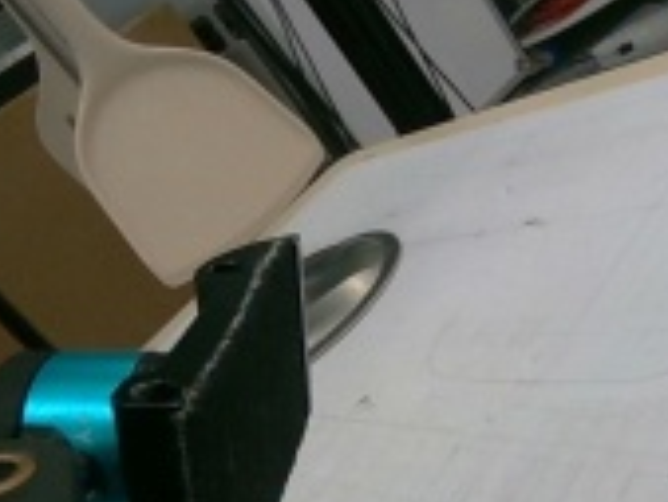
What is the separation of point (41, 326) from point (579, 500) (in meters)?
1.901

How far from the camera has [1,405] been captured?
8.4 cm

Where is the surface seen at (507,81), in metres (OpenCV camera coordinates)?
(0.559, -0.543, 2.698)

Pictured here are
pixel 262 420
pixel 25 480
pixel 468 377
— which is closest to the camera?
pixel 25 480

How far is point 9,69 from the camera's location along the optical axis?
215.9 centimetres

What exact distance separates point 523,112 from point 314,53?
1291 mm

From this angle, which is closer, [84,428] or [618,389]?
[84,428]

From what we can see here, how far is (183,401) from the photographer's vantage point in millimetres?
76

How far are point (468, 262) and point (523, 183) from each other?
2.57 inches

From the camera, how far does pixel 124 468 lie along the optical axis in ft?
0.251

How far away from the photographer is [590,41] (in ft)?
9.613

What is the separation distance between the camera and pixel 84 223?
2043mm

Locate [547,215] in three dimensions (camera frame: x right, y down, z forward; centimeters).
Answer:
(10.1, -1.7, 39.6)

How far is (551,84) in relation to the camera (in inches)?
109.08

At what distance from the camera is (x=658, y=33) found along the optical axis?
100.74 inches

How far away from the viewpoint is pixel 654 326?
274 millimetres

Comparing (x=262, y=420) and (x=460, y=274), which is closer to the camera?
(x=262, y=420)

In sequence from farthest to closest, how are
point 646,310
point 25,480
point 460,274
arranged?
1. point 460,274
2. point 646,310
3. point 25,480

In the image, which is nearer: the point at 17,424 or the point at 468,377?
the point at 17,424

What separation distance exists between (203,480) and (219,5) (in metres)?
2.350

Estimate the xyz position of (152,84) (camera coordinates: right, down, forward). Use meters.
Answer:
(-0.082, -0.077, 0.416)

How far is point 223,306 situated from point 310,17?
1726 mm
